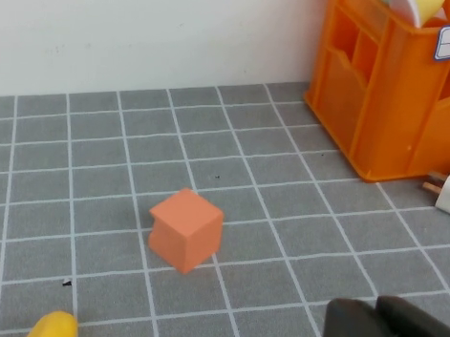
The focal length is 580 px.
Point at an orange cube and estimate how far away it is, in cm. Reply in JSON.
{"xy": [187, 230], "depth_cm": 38.0}
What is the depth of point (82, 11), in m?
0.534
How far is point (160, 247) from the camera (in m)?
0.408
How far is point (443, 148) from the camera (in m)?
0.459
